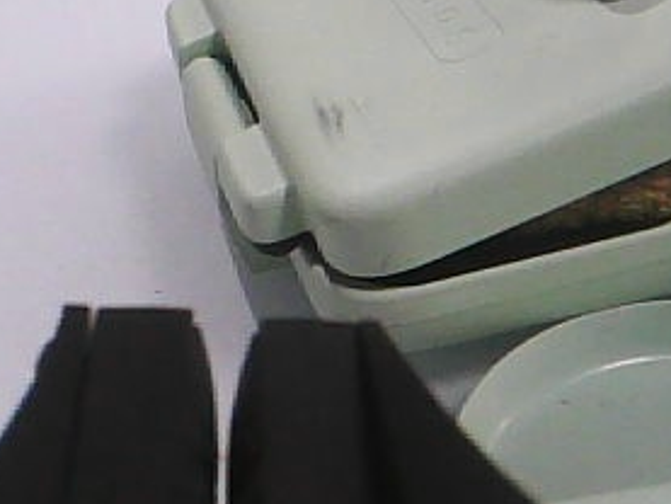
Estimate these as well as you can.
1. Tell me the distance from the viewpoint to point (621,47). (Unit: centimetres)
~41.5 centimetres
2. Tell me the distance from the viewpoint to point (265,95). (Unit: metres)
~0.464 metres
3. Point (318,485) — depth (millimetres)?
~91 millimetres
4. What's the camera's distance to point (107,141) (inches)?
~24.6 inches
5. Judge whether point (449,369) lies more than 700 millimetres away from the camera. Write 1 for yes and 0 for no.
0
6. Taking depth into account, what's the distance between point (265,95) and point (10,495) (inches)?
~15.3 inches
